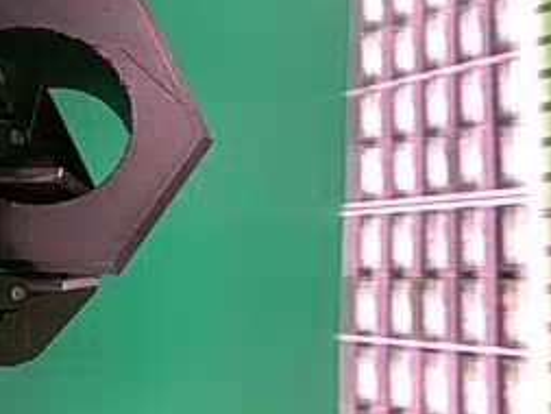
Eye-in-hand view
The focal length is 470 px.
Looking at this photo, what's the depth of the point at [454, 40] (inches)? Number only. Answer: 22.8
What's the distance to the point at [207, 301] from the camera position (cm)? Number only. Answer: 41.3
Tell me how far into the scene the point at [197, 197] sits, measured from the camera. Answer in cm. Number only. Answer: 41.4
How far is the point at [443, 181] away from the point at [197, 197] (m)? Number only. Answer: 0.302
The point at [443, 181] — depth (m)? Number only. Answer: 0.554
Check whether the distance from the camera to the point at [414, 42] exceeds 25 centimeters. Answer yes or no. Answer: yes
